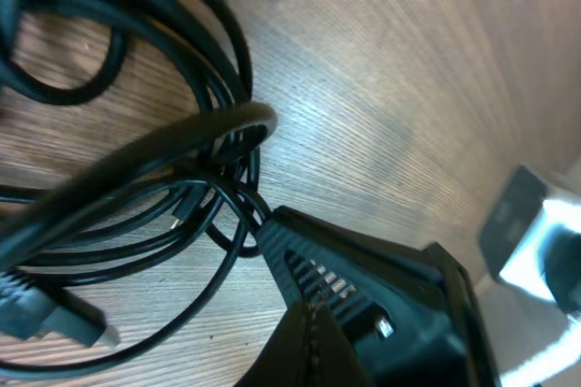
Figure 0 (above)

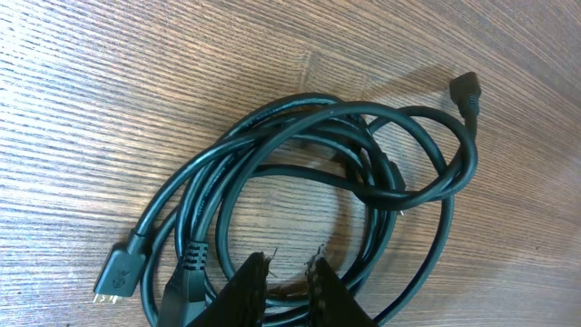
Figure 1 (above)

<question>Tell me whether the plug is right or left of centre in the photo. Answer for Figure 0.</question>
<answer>left</answer>
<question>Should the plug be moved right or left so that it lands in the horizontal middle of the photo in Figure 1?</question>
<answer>right</answer>
